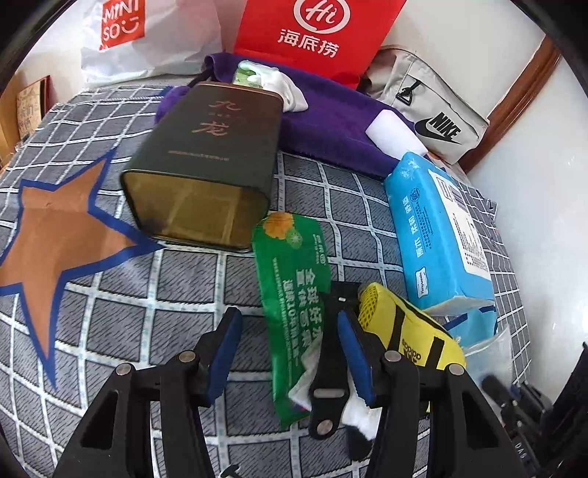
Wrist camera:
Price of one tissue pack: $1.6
So how far away from us is the dark green tin near [209, 161] in this picture in metres? Format: JSON
Answer: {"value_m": 0.093}
Which object lies further away from the lens, the purple towel near [330, 121] or the green packet near [294, 290]? Format: JSON
Answer: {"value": "purple towel"}
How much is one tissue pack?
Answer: $1.6 per pack
From this vantage point, how far off is the spot at [398, 382] in metres? Format: JSON
Answer: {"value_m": 0.060}
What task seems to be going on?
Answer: Picking up small items
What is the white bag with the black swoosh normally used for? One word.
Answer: Carrying
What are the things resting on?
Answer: They are on a dark grey fabric with a white grid pattern and a large star.
